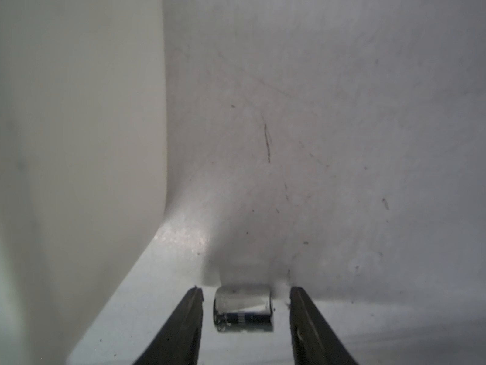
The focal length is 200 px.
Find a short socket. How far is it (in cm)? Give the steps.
Location: (243, 307)
Opposite edges: (213, 309), (272, 307)
Apparent size = √((272 − 213)² + (309 − 307)²) = 59 px
Physical size ≈ 2.6 cm
Depth = focal length × physical size ÷ apparent size = 200 × 2.6 ÷ 59 = 8.8 cm
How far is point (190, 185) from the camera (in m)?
0.087
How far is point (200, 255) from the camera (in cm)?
9.8
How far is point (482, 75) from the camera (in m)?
0.066
